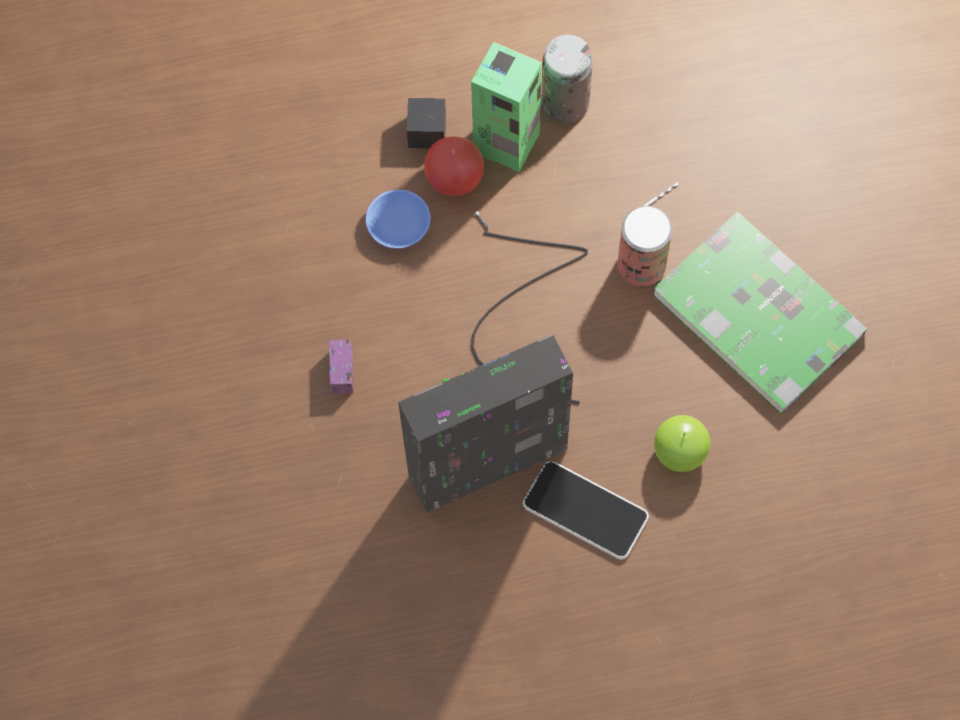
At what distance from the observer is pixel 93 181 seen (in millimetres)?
2881

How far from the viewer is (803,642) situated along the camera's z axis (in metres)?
2.634

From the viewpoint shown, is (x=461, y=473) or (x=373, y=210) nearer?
(x=461, y=473)

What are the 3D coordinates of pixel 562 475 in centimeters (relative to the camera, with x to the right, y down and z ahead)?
(10.7, 15.0, 270.9)

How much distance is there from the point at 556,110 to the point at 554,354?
1.695 ft

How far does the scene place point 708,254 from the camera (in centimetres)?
280.3

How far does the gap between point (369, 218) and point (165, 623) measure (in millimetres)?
611

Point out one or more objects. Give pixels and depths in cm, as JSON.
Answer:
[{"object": "book", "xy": [759, 312], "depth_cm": 277.2}]

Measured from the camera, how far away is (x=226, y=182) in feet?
9.442

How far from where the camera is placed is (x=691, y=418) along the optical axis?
8.811ft

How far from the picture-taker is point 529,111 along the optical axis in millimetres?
2771

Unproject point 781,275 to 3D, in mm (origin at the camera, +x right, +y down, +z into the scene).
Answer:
(403, -113, 2791)

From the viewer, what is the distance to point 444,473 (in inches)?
101.90

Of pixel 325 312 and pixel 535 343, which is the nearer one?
pixel 535 343

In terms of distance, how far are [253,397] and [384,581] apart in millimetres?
308

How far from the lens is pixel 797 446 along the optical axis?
2.728m

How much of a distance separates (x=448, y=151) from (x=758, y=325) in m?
0.475
